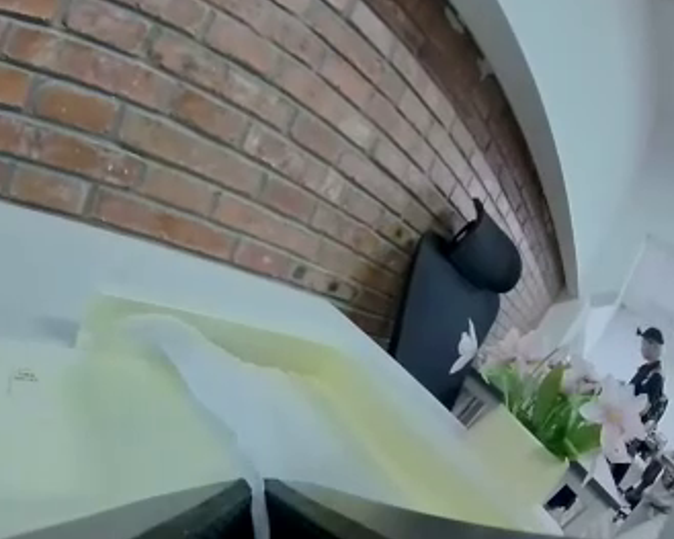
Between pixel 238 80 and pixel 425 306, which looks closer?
pixel 238 80

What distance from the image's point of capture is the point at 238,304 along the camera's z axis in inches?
15.84

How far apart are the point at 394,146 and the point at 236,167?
1.141ft

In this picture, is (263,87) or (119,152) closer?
(119,152)

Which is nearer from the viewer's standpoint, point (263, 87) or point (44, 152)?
point (44, 152)

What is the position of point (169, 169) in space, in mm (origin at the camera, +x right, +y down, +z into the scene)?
(-240, -160, 414)

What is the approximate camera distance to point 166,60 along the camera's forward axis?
35.7 cm

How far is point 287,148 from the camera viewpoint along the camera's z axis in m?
0.525

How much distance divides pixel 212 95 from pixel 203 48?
0.070m

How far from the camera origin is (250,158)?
0.491 meters

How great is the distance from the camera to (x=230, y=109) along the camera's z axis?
17.32 inches

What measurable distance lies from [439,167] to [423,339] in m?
0.420

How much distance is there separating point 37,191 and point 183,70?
0.874ft

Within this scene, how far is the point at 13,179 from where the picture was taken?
0.273 metres

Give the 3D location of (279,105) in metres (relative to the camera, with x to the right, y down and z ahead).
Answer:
(-0.081, -0.270, 0.485)

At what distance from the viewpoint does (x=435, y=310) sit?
0.783 meters

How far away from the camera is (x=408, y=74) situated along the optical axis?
2.024 ft

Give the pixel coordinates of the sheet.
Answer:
[212,404]
